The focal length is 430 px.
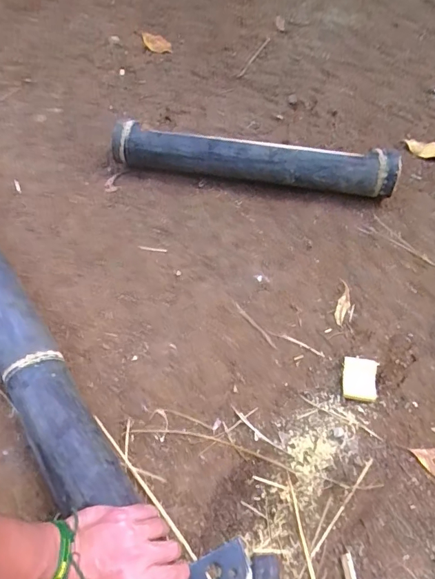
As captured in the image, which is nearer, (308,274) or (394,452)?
(394,452)

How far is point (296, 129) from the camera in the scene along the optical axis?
88.5 centimetres

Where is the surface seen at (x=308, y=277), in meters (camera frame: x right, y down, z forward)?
(0.150, -0.020, 0.711)

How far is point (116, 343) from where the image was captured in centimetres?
68.0

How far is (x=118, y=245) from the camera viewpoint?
30.07 inches

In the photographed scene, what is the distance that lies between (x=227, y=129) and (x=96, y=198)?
0.987 feet

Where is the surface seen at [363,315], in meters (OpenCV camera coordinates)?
(0.227, 0.040, 0.671)

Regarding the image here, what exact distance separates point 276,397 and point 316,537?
178mm

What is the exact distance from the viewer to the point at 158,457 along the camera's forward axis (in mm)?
588

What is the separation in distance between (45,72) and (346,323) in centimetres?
86.6

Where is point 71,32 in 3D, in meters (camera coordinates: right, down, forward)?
(-0.344, -0.607, 1.024)

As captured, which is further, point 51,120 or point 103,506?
point 51,120

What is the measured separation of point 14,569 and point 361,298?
21.89 inches

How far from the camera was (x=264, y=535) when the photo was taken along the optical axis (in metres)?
0.539

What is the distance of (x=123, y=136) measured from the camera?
76.3 cm

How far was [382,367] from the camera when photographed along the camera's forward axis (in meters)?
0.635

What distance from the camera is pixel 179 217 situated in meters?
0.772

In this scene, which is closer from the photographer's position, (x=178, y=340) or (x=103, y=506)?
(x=103, y=506)

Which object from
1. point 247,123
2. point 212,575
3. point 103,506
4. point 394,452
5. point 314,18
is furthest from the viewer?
point 314,18

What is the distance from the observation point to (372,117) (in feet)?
2.906

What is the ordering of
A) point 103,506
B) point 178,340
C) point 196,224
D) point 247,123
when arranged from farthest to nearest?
1. point 247,123
2. point 196,224
3. point 178,340
4. point 103,506

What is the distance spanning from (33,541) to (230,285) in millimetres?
439

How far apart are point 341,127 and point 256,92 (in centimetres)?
19.8
